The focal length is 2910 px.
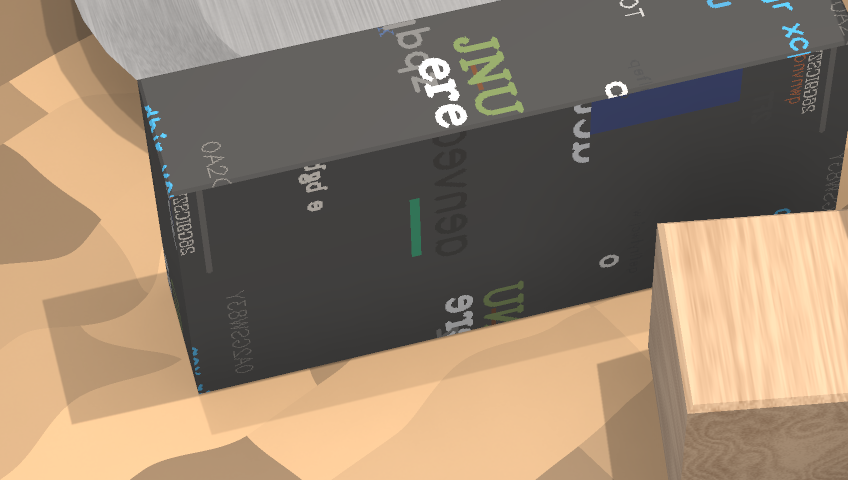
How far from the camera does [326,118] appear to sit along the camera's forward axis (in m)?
0.707

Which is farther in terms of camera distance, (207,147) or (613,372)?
(613,372)

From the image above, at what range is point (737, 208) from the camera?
0.762m

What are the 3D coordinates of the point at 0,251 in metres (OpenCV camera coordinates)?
(-0.116, 0.003, 0.793)

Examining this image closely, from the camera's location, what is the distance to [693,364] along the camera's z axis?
2.289ft

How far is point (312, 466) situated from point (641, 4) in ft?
0.478

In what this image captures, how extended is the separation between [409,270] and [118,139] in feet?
0.375

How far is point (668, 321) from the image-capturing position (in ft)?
2.350

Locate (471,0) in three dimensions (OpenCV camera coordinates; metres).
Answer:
(0.014, -0.069, 0.838)

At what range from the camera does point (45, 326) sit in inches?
30.61

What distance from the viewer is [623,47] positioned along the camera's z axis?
0.719 m

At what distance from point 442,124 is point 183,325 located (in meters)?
0.100

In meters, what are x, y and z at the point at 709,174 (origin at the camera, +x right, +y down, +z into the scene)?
(0.073, -0.017, 0.746)

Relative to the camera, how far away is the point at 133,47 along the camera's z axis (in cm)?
81.0

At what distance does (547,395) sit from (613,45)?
0.099 metres

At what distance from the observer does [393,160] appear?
0.706 meters

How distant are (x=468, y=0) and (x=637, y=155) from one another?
124mm

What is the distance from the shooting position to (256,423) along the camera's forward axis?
0.758m

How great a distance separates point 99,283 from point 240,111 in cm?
9.8

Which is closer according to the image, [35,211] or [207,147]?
[207,147]

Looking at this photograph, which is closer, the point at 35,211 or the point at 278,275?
the point at 278,275
